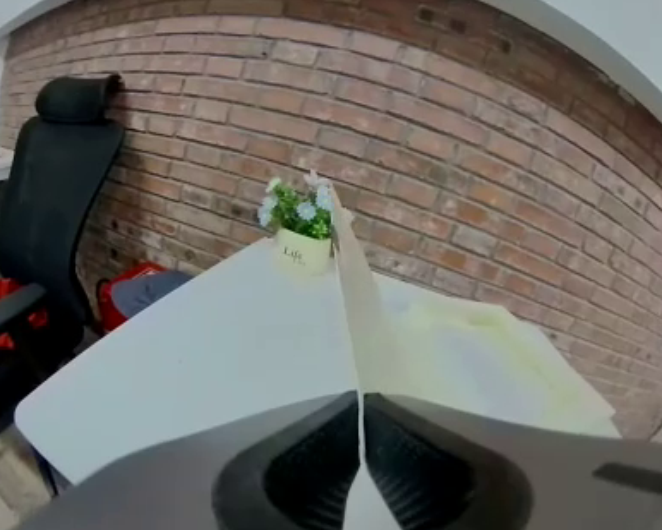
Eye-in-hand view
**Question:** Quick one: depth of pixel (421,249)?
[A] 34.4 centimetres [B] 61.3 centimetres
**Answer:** B

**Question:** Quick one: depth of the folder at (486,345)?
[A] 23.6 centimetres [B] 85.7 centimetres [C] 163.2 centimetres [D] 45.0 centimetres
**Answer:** D

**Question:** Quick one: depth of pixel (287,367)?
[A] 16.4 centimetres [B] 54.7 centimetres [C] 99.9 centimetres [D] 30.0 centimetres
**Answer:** D

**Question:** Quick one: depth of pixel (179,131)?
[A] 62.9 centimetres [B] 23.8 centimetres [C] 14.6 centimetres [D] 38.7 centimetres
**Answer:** A

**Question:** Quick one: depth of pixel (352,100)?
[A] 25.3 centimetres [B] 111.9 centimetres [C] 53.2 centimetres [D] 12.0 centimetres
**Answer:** C

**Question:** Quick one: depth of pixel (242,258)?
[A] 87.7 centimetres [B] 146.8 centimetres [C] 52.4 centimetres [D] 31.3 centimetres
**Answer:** C

